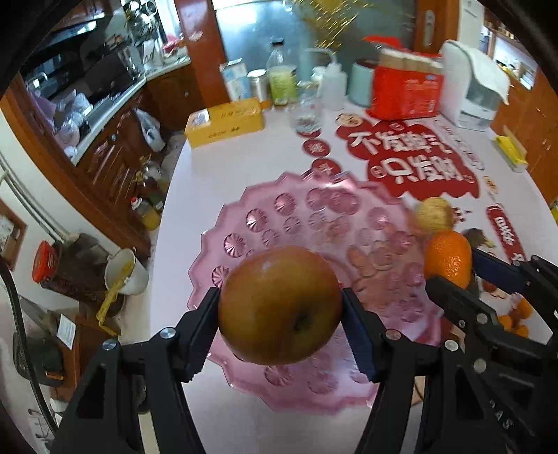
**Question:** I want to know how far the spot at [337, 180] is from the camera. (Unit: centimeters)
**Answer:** 26.7cm

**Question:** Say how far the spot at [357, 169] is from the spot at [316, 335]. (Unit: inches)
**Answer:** 13.6in

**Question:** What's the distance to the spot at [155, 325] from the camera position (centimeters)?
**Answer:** 25.5cm

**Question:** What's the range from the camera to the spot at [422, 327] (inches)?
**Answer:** 6.6in

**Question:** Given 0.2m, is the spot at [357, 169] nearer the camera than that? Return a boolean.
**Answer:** False

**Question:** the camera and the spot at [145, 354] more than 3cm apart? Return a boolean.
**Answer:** True

